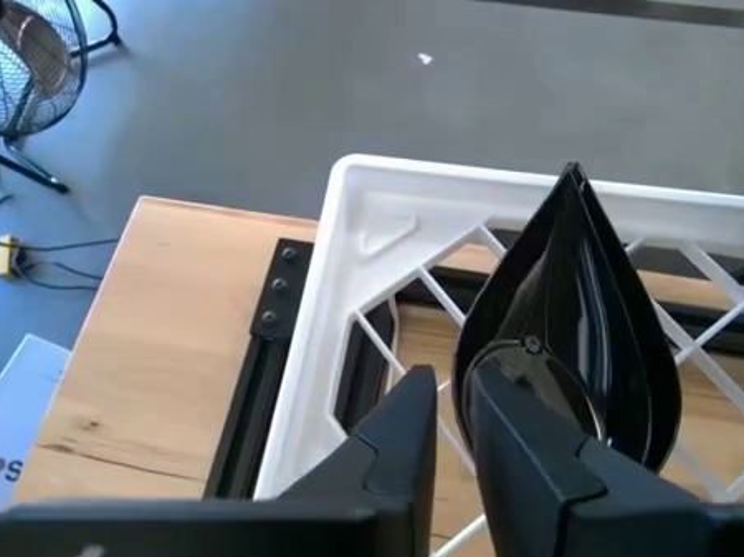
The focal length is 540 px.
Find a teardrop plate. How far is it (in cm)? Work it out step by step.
Pixel: (582, 314)
Edges: (475, 302), (658, 321)
Size in the image = √((658 - 475)² + (321 - 302)²) = 184 px
Physical size ≈ 4.7 cm
Depth = focal length × physical size / size in the image = 540 × 4.7 / 184 = 13.8 cm
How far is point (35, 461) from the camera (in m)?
0.299
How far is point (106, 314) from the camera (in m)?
0.329
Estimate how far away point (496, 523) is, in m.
0.085
